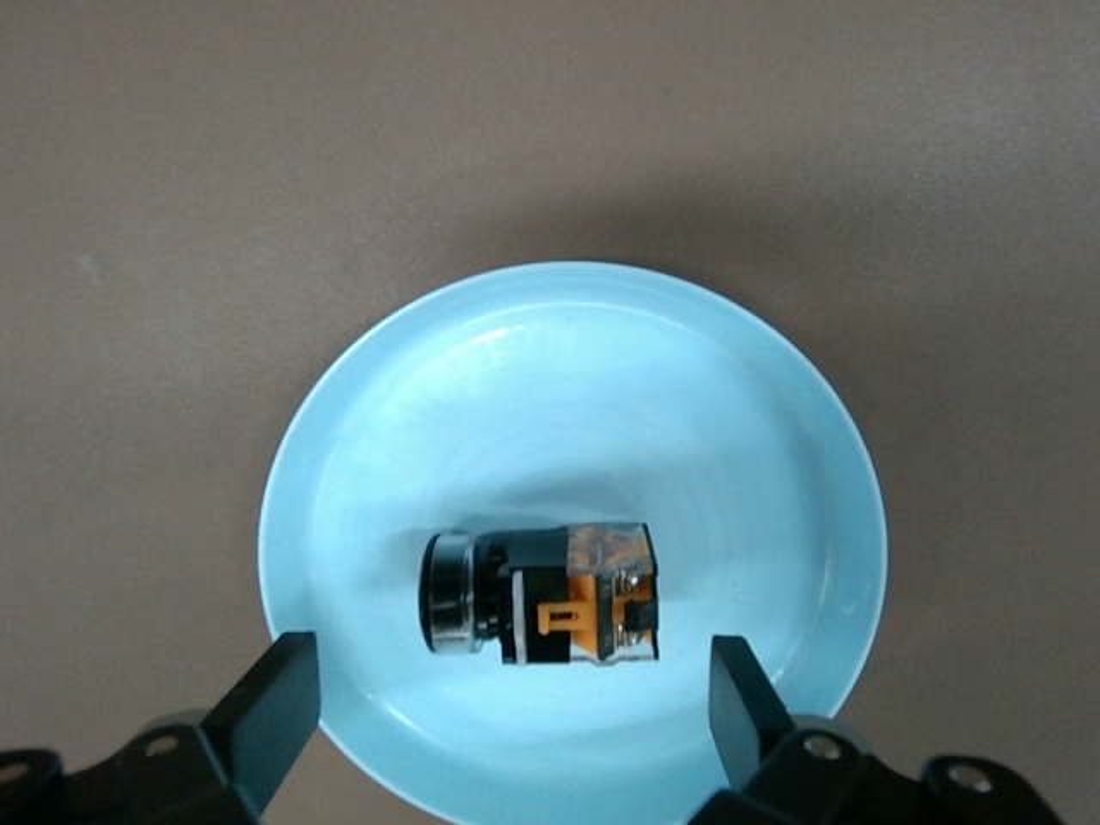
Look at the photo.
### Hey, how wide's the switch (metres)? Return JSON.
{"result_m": 0.038}

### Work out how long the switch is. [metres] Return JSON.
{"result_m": 0.065}

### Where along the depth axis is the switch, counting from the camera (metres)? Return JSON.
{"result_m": 0.180}

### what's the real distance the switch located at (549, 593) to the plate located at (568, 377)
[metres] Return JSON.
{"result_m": 0.061}

